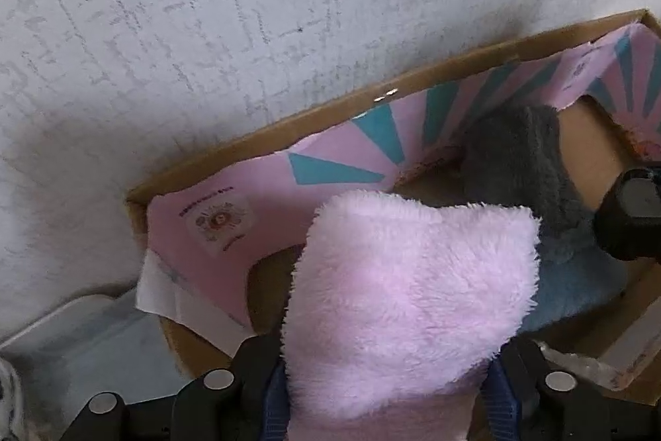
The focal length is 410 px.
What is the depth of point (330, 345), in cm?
8.0
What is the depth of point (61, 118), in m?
0.088
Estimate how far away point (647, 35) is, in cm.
20.5
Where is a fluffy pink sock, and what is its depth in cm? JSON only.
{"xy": [407, 296], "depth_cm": 8.1}
